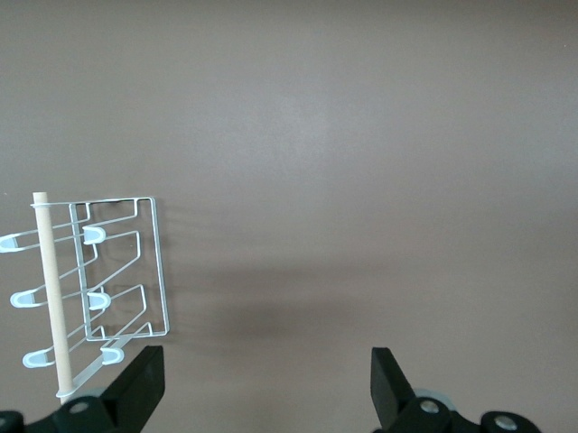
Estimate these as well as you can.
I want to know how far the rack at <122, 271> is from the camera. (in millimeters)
about 571 mm
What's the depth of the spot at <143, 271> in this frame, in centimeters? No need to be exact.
about 57 cm
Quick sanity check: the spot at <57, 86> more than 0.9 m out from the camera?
no
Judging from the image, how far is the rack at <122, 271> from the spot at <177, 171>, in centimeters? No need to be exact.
about 19 cm
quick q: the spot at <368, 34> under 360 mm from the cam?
no
